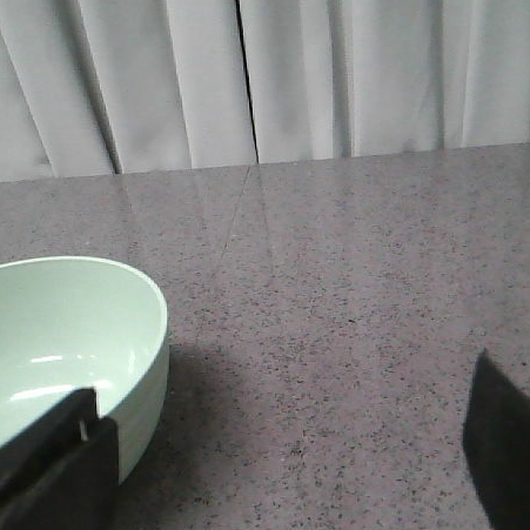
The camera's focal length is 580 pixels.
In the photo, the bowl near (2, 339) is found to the left of the gripper.
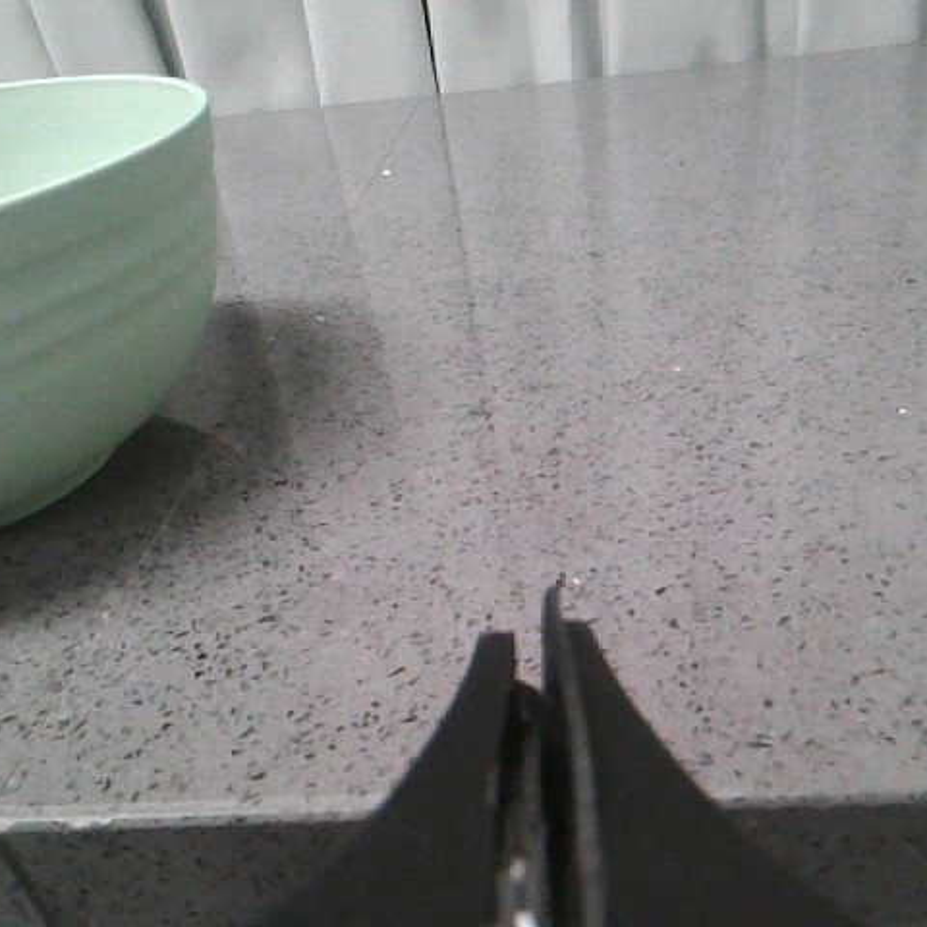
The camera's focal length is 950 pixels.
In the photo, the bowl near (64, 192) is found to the left of the gripper.
